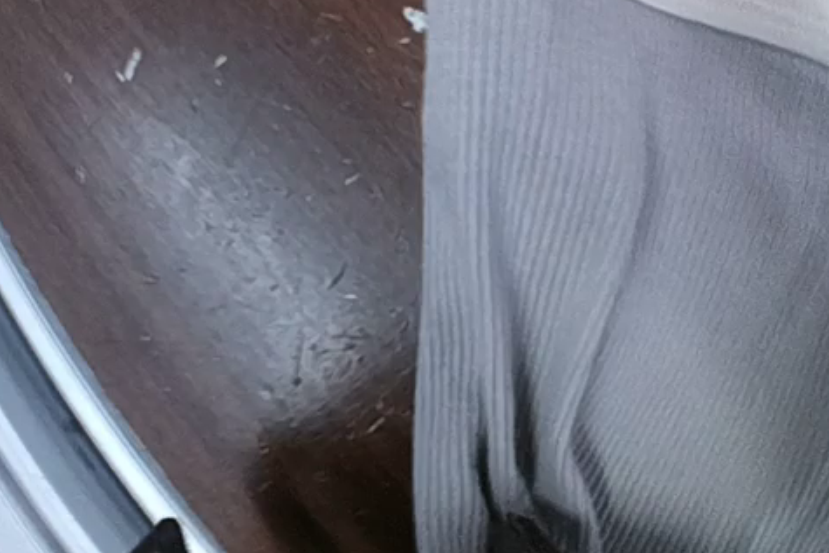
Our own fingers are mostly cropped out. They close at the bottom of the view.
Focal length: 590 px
Operator: What is the remaining forward travel for the fingers to reach the grey cloth at (651, 300)?
Robot: 17 mm.
Operator: What vertical correction in the tool frame aligns the tool tip with the grey cloth at (651, 300)?
A) down: 39 mm B) up: 39 mm
Robot: B)
Operator: Where's the grey cloth at (651, 300) relative to the claw, left or right?
A) left B) right
Robot: B)
